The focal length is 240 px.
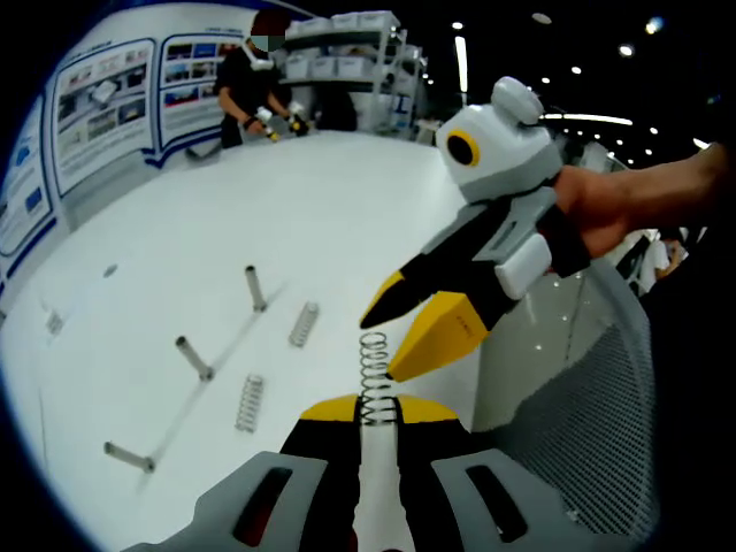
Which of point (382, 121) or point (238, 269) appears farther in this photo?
point (382, 121)

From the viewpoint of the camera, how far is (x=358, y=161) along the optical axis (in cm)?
79.6

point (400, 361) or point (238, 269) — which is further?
point (238, 269)

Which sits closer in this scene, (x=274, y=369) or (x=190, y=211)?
(x=274, y=369)

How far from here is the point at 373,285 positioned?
1.018 feet

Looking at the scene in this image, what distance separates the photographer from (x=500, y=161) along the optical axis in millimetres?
114

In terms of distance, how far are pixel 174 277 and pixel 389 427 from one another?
1.118ft

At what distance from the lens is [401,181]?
0.665 m

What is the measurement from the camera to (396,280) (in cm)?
15.9

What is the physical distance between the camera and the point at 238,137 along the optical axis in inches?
41.38

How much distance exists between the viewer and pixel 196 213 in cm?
41.6

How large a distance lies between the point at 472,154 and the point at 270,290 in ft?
0.844

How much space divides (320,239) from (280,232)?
7.3cm

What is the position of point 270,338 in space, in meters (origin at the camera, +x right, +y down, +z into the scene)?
(-0.103, 0.058, 0.230)

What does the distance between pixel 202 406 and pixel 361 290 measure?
22.3 cm

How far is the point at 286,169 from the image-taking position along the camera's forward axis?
0.663 meters

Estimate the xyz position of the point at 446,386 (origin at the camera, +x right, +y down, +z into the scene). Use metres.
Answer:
(0.072, 0.101, 0.212)
